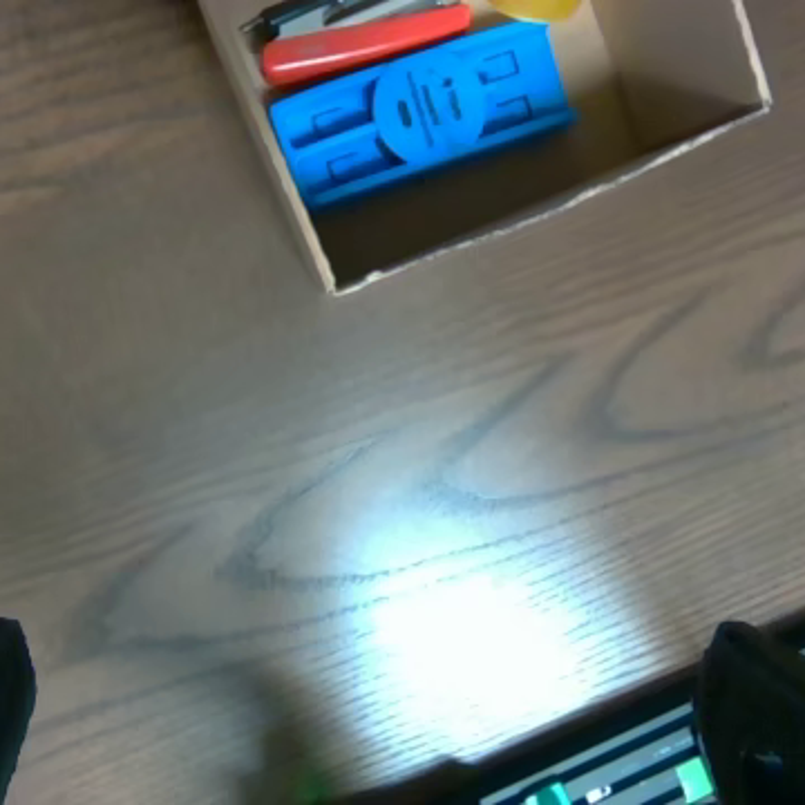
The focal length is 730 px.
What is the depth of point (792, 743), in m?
0.07
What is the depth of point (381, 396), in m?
0.39
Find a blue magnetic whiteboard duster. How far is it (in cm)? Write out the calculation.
Position in the image: (434, 108)
Edges: (403, 58), (440, 164)
Size in pixels = sqrt((440 - 403)^2 + (164 - 58)^2) = 112 px
Actual size ≈ 5.1 cm
Distance = focal length * actual size / size in pixels = 730 * 5.1 / 112 = 33.2 cm
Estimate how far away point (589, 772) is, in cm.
40.5
